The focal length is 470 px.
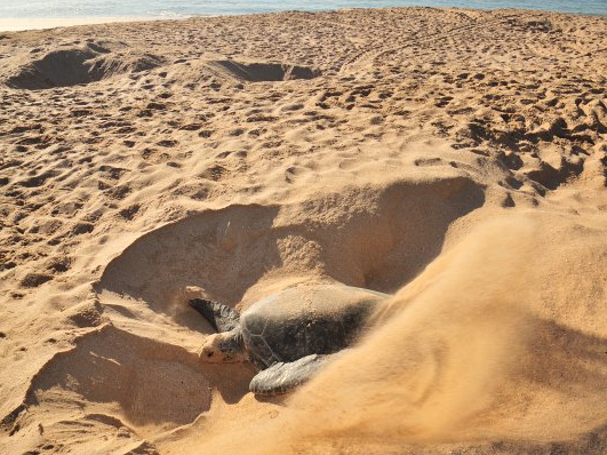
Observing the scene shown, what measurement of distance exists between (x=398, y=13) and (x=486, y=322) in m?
13.8

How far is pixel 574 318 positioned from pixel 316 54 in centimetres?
791

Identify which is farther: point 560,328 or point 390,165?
point 390,165

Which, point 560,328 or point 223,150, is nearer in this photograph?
point 560,328

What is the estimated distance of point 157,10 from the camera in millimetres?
25283

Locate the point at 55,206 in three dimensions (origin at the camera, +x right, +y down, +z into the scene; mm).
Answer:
(-2199, -190, 4485)

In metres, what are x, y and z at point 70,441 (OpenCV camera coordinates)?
(-1.12, 1.05, 2.43)

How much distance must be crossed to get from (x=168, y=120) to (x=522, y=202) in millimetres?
4388

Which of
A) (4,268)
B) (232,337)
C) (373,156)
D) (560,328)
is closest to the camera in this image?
(560,328)

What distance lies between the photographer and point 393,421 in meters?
2.22

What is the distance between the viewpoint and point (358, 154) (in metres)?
4.71

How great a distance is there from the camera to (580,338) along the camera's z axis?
2457mm

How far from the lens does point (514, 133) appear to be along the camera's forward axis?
505cm

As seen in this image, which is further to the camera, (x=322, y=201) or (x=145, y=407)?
(x=322, y=201)

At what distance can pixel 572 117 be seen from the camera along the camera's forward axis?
535 centimetres

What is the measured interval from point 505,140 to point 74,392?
177 inches

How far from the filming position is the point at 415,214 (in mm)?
3888

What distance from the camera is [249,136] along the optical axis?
5443 millimetres

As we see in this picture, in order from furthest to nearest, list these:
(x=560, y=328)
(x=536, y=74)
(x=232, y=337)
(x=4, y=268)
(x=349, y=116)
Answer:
(x=536, y=74)
(x=349, y=116)
(x=4, y=268)
(x=232, y=337)
(x=560, y=328)

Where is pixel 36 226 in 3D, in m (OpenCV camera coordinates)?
(-2.23, -0.01, 4.23)

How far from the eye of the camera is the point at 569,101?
18.9 ft

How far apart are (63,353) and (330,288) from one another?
165cm

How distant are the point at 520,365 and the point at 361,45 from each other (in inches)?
355
